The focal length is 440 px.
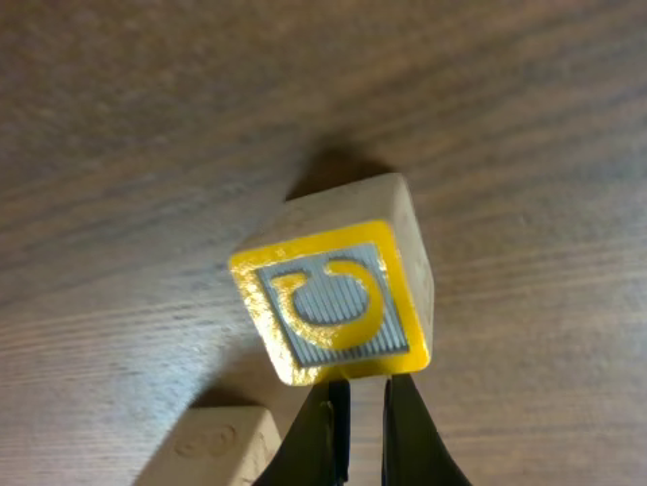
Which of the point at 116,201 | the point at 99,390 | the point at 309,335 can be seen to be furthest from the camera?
the point at 99,390

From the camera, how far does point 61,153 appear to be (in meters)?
0.115

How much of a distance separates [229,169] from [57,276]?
0.222 ft

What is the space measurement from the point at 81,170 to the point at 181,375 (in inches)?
2.57

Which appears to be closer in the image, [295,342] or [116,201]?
[295,342]

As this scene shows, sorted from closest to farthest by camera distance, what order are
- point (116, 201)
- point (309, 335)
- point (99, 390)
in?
1. point (309, 335)
2. point (116, 201)
3. point (99, 390)

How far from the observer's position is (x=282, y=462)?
0.061 m

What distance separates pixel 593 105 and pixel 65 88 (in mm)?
117

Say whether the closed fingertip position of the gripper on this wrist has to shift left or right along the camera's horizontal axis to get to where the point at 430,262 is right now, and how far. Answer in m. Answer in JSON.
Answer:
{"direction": "right", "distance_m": 0.020}

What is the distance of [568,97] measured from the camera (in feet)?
0.266

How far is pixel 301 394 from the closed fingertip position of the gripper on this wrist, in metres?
0.036

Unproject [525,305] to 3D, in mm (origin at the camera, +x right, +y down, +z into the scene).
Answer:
(47, 15, 100)

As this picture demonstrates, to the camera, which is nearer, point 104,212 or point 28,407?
point 104,212

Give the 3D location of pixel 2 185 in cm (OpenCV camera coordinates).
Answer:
(-8.7, -1.6, 12.4)

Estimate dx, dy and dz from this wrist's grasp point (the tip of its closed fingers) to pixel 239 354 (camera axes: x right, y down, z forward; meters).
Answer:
(-0.029, -0.002, 0.032)

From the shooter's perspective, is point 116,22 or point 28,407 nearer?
point 116,22

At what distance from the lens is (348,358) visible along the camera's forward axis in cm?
8.1

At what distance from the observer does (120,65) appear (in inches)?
4.02

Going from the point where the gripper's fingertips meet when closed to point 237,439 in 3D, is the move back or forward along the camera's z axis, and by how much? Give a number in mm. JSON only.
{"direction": "forward", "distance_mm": 28}

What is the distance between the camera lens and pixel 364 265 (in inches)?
2.93

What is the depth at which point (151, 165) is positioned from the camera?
0.110 meters

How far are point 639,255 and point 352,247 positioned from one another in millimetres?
64

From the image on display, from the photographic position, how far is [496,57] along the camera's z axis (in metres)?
0.082

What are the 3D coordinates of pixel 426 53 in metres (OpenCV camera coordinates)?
(0.020, -0.037, 0.085)

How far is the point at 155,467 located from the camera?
0.397 ft

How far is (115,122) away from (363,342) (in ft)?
0.260

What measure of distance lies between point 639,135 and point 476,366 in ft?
0.209
